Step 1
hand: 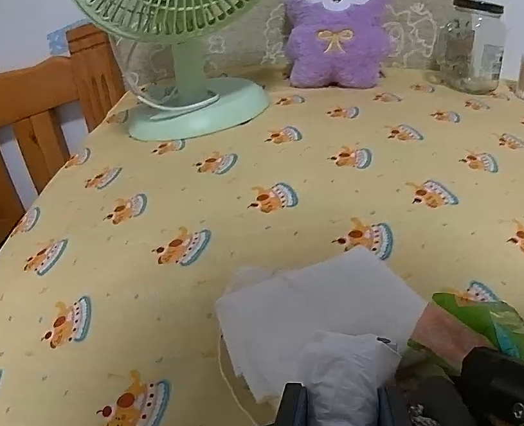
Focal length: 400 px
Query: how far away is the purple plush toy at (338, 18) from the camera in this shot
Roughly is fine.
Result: Approximately 47 cm
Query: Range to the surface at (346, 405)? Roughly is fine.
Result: Approximately 10 cm
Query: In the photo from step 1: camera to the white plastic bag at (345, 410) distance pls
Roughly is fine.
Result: Approximately 10 cm
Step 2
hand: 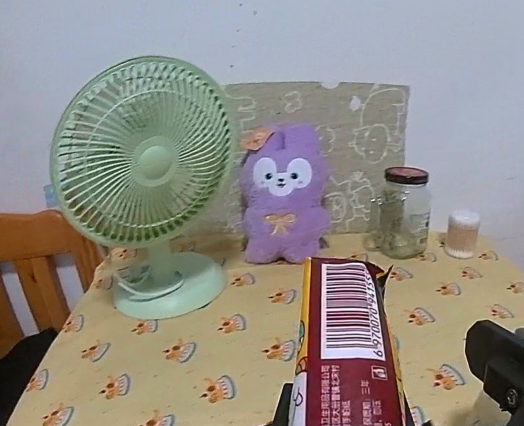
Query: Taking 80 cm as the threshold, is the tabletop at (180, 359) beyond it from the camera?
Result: No
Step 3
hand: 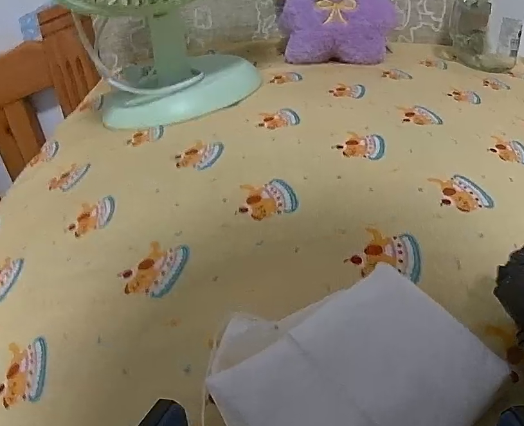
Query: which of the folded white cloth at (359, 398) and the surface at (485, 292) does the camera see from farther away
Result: The surface at (485, 292)
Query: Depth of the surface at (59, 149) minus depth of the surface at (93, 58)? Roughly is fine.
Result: Approximately 5 cm
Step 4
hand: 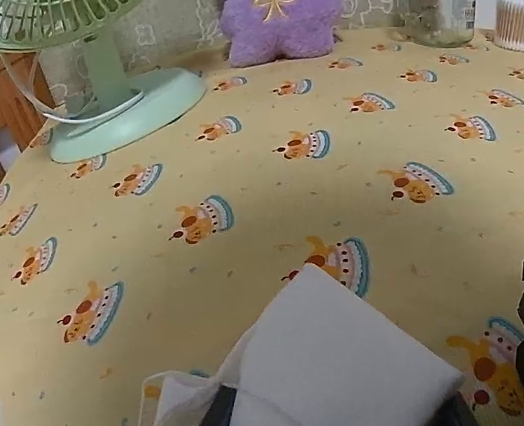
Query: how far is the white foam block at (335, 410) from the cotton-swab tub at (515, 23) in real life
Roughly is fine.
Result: Approximately 52 cm
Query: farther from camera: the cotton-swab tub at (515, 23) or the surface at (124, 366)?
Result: The cotton-swab tub at (515, 23)
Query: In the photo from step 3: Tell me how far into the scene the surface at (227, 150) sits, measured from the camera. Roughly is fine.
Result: Approximately 29 cm
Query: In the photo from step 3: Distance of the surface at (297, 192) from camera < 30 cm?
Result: Yes
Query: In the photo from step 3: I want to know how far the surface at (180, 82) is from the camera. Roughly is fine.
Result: Approximately 38 cm
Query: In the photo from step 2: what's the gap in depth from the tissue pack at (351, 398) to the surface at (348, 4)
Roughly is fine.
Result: Approximately 53 cm
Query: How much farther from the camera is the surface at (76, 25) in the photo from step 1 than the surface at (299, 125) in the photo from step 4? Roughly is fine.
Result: 27 cm
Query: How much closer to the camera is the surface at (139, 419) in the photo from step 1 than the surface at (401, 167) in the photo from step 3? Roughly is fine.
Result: 9 cm
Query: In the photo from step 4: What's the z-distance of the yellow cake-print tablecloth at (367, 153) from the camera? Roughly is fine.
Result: Approximately 24 cm
